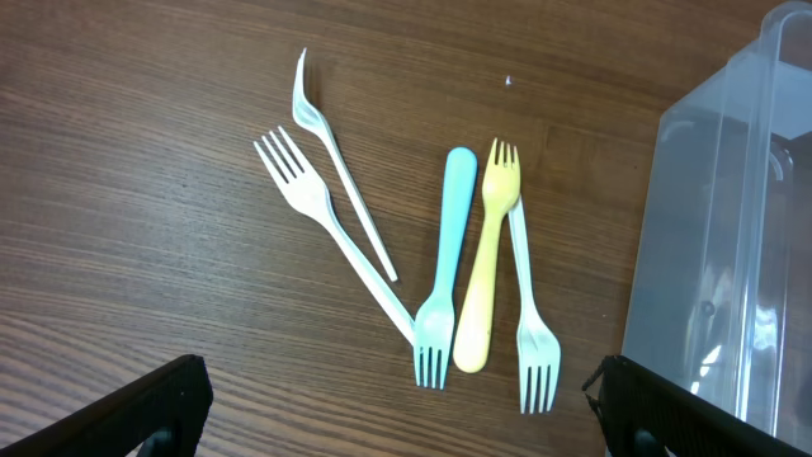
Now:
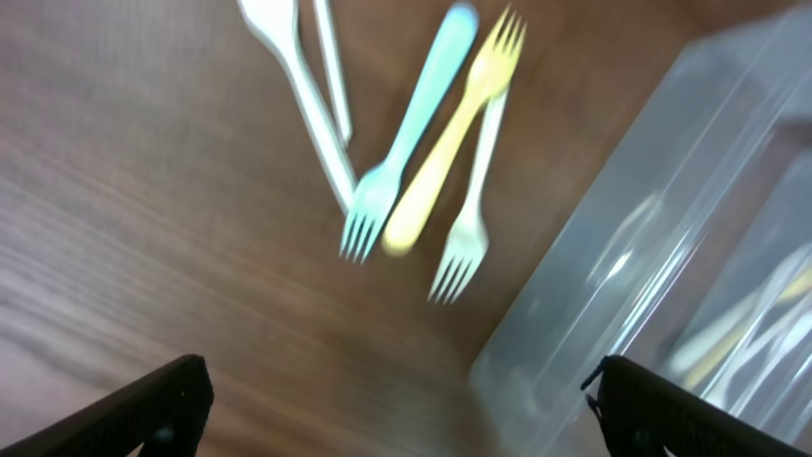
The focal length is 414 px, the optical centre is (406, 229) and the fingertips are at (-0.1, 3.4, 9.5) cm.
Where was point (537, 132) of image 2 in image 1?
[563, 223]
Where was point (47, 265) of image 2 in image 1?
out of view
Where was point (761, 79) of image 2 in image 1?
[737, 118]
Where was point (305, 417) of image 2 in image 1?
out of view
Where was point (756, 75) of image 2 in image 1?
[731, 117]
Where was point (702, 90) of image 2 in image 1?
[694, 145]
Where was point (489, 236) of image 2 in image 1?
[557, 330]
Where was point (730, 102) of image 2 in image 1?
[721, 145]
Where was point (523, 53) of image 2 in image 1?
[522, 165]
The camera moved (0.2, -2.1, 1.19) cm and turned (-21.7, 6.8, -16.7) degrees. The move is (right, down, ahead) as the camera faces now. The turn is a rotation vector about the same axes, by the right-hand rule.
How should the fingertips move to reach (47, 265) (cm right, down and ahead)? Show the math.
Same point in image 1: out of view, so can't triangulate
Depth: about 22.2 cm
Right of the camera: about -19.6 cm
Down from the camera: about 2.0 cm
From the fingertips = (right, down, depth) - fingertips = (-19.6, 2.0, 22.2) - (-0.1, 3.4, 9.5) = (-19.5, -1.4, 12.7) cm
Between the fingers? no
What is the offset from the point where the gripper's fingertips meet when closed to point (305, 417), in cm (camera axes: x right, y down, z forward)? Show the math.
Same point in image 1: out of view, so can't triangulate
Depth: about 27.6 cm
Right of the camera = (x - centre x) * depth / focal length = (305 - 406) * 27.6 / 414 = -6.7 cm
Down from the camera = (y - centre y) * depth / focal length = (417 - 229) * 27.6 / 414 = 12.5 cm
From the fingertips = (right, down, depth) - fingertips = (-6.7, 12.5, 27.6) - (-0.1, 3.4, 9.5) = (-6.6, 9.1, 18.1) cm
Between the fingers? no
